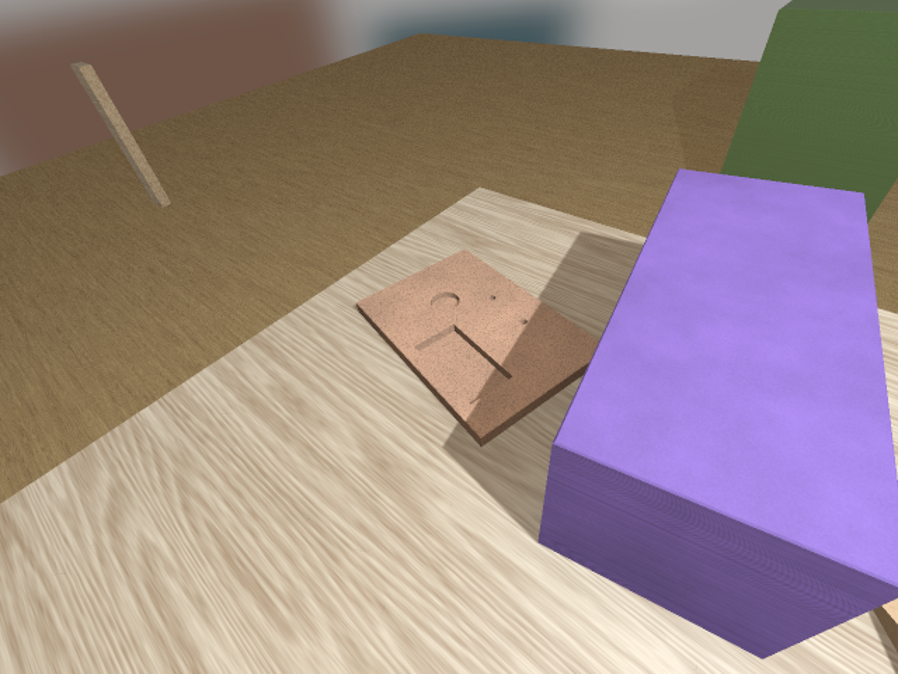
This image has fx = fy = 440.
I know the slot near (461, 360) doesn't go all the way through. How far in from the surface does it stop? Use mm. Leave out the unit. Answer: 7
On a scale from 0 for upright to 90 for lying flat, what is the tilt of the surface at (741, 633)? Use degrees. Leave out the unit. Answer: 0
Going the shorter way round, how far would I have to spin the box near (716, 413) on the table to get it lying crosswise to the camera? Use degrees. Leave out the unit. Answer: 60
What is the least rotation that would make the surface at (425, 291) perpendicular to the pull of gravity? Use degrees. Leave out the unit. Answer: 1
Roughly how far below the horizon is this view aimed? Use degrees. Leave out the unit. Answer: 45
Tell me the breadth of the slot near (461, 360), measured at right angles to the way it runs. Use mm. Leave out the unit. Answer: 38
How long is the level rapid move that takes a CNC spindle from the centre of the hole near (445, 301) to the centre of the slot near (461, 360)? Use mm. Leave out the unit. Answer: 69
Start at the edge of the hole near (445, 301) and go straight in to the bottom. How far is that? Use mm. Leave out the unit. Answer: 5
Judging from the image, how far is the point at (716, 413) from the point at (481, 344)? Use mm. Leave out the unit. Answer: 181
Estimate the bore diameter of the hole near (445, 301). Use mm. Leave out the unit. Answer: 25
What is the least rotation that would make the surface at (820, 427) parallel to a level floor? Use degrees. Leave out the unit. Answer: 0
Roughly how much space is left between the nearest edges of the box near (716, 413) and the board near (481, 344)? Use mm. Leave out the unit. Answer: 5
